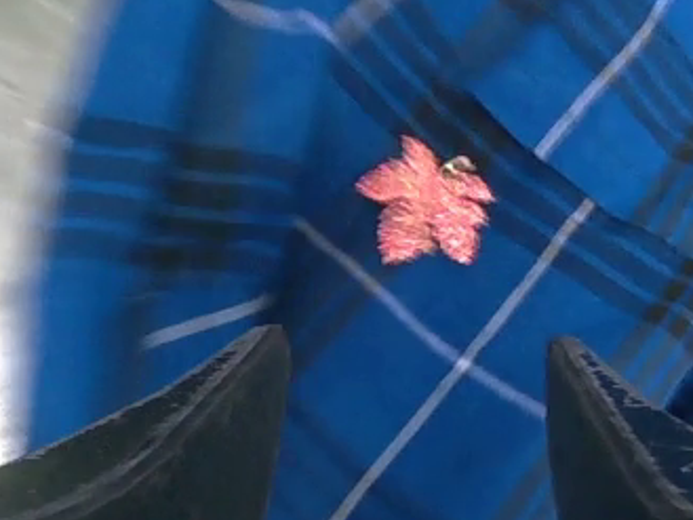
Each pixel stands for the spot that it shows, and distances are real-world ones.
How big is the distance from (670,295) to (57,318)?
0.612ft

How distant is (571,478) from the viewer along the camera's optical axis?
11.3 centimetres

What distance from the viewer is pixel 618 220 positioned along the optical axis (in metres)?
0.272

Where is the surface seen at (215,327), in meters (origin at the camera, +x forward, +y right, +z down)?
(0.231, -0.035, 0.018)

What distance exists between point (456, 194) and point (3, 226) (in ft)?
0.495

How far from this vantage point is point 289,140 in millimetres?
254

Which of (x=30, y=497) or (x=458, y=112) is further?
(x=458, y=112)

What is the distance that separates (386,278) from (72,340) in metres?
0.095

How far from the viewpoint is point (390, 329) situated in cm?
26.5

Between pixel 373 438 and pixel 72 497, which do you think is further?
pixel 373 438

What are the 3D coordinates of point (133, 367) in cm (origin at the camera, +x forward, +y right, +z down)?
(23.2, -5.7, 2.9)

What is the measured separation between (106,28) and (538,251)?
14.8 centimetres

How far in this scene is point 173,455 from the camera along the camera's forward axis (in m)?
0.093

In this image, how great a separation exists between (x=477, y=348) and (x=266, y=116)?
9.7 cm

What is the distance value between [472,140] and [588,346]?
0.080 metres

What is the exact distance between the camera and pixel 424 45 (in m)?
0.274

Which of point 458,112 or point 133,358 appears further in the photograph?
point 458,112

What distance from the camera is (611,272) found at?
0.268m

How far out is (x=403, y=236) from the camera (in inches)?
10.74

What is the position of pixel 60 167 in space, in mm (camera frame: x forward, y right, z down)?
(232, -76, -25)

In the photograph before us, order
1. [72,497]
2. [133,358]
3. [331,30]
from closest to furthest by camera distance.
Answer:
[72,497], [133,358], [331,30]

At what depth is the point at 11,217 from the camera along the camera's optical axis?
0.288 meters

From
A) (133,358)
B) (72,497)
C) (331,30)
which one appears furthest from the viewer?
(331,30)
